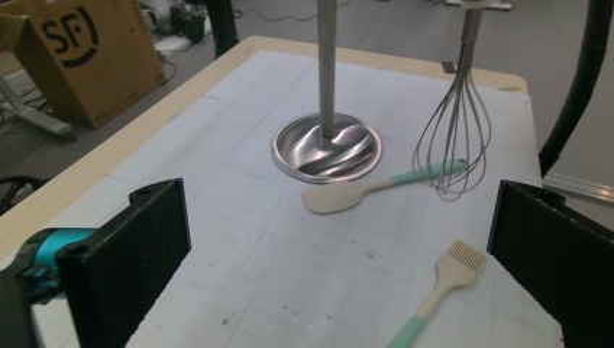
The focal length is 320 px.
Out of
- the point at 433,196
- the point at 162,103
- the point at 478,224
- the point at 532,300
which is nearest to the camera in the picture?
the point at 532,300

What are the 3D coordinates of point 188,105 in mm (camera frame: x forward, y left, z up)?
(524, 198, 114)

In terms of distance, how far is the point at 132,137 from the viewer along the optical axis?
46.9 centimetres

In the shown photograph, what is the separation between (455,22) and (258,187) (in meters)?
2.535

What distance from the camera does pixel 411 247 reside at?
12.32 inches

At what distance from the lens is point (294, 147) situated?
16.51 inches

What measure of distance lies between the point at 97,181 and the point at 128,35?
146.5 centimetres

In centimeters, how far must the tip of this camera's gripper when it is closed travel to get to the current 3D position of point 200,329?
21.8

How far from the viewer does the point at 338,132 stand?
0.436 m

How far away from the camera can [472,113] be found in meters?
0.473

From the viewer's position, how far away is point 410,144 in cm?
42.5

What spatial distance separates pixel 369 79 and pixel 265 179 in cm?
28.9

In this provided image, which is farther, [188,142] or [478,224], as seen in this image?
[188,142]

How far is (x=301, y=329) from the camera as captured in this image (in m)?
0.261

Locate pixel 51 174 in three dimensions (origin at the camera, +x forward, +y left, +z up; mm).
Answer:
(1298, 1065, -6)

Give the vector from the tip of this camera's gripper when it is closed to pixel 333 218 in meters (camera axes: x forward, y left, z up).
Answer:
(0.228, -0.019, -0.041)

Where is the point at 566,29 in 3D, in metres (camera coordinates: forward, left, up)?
(2.181, -1.814, 1.003)

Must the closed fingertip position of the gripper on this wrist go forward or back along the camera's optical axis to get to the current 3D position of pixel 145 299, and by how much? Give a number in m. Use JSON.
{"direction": "back", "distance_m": 0.041}

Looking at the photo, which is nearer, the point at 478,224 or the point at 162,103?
the point at 478,224

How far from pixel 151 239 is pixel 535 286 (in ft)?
0.286

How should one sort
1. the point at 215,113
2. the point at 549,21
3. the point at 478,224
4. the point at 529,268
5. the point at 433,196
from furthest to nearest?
the point at 549,21 → the point at 215,113 → the point at 433,196 → the point at 478,224 → the point at 529,268

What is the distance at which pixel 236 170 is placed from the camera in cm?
39.8

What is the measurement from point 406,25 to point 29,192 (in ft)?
7.847

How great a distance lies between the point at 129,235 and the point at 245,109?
1.460 feet

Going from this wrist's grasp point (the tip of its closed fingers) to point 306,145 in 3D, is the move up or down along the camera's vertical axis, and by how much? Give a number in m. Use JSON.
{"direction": "up", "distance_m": 0.044}

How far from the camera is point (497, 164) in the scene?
393 millimetres

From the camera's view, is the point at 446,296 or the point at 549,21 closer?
the point at 446,296
